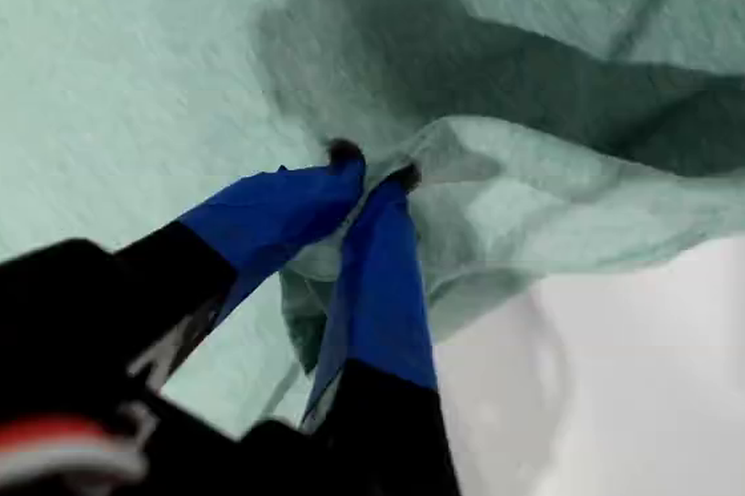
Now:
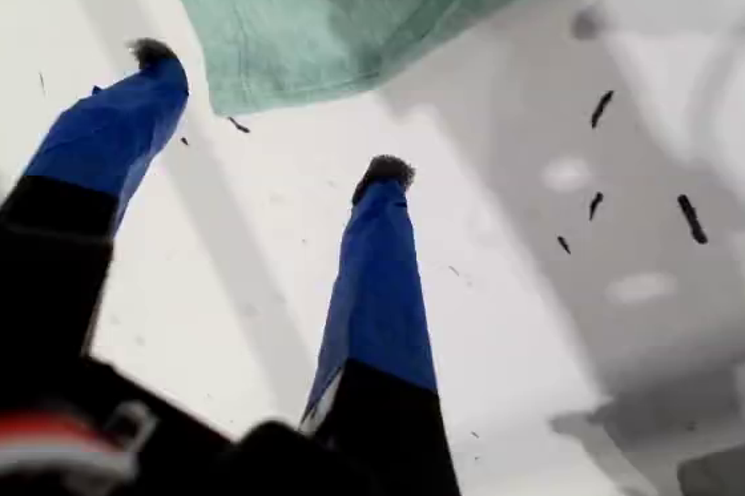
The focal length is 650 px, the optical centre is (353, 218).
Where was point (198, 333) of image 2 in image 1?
out of view
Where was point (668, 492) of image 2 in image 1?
out of view
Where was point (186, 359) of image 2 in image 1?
out of view
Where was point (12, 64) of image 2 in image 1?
out of view
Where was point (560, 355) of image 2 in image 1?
out of view
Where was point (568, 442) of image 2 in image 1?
out of view
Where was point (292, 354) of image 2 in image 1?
out of view
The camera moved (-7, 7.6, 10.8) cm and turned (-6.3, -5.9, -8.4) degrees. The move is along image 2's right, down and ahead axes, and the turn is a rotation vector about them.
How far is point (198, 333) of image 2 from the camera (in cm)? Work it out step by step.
Same point in image 1: out of view, so can't triangulate
Depth by eye ≈ 29.9 cm
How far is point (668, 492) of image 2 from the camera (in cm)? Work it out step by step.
Same point in image 1: out of view, so can't triangulate
Depth by eye ≈ 21.8 cm
